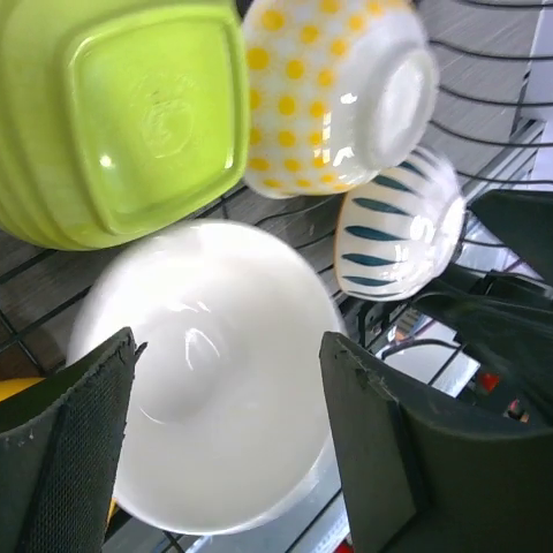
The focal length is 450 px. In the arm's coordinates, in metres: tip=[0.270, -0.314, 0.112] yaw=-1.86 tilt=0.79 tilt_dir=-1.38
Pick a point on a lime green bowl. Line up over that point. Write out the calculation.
Lime green bowl: pixel (88, 118)
Going straight down, the gripper lands at: (90, 236)
Gap right in the picture ≈ -0.027 m
Gap up in the picture ≈ 0.068 m
Picture right, in the arm's axes = (cos(yaw), sin(yaw)) = (cos(-1.86), sin(-1.86)) = (-0.285, -0.958)
Picture up, in the arm's axes = (-sin(yaw), cos(yaw)) = (0.958, -0.285)
Move = gap right * picture right + gap up * picture up = -0.027 * (-0.285, -0.958) + 0.068 * (0.958, -0.285) = (0.073, 0.006) m
New position = tip + move = (0.270, -0.314) + (0.073, 0.006) = (0.343, -0.308) m
Length of the move = sqrt(0.073^2 + 0.006^2) = 0.073 m
Already lined up (within 0.02 m)? 0.073 >= 0.02, so no
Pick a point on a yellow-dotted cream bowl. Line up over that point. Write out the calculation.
Yellow-dotted cream bowl: pixel (345, 72)
Going straight down, the gripper lands at: (90, 236)
Gap right in the picture ≈ 0.086 m
Gap up in the picture ≈ 0.070 m
Picture right, in the arm's axes = (cos(yaw), sin(yaw)) = (cos(-1.86), sin(-1.86)) = (-0.285, -0.958)
Picture up, in the arm's axes = (-sin(yaw), cos(yaw)) = (0.958, -0.285)
Move = gap right * picture right + gap up * picture up = 0.086 * (-0.285, -0.958) + 0.070 * (0.958, -0.285) = (0.043, -0.102) m
New position = tip + move = (0.270, -0.314) + (0.043, -0.102) = (0.313, -0.416) m
Length of the move = sqrt(0.043^2 + (-0.102)^2) = 0.111 m
Already lined up (within 0.02 m)? 0.111 >= 0.02, so no
